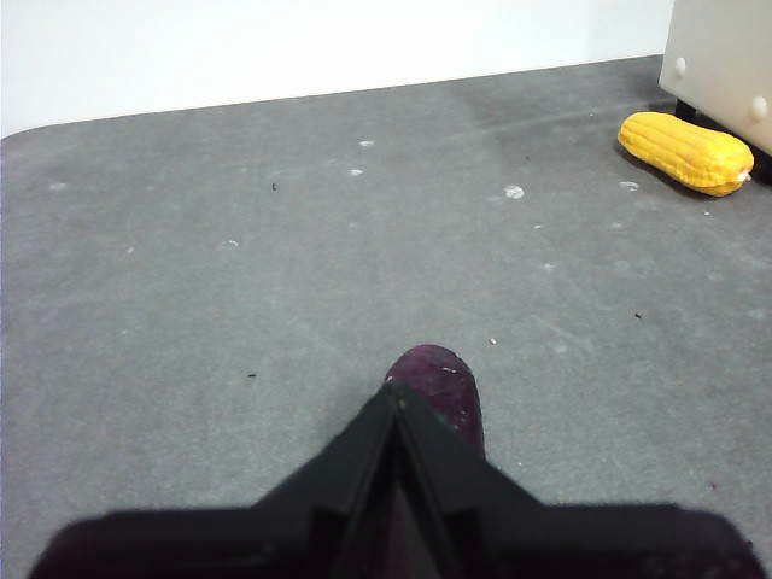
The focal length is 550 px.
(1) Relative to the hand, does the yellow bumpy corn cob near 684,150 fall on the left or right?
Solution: right
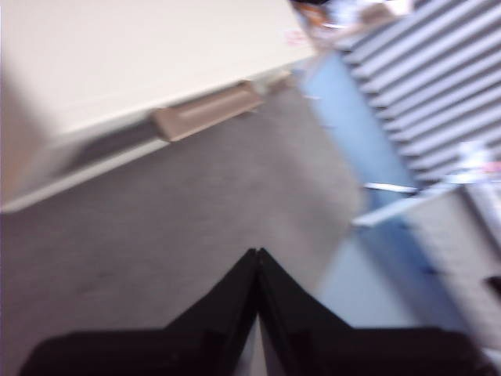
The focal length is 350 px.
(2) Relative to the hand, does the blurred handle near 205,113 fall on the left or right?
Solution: left
